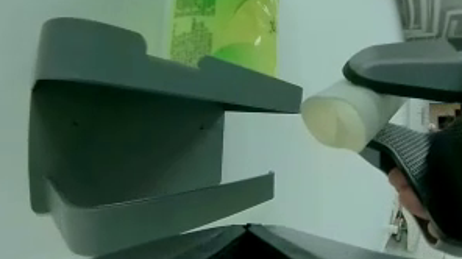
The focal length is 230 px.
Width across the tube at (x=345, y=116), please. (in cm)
about 4.8 cm
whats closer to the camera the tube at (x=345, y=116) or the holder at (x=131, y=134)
the tube
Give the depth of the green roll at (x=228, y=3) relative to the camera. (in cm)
about 13.4 cm
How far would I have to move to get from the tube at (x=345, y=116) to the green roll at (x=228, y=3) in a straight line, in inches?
about 3.7 in
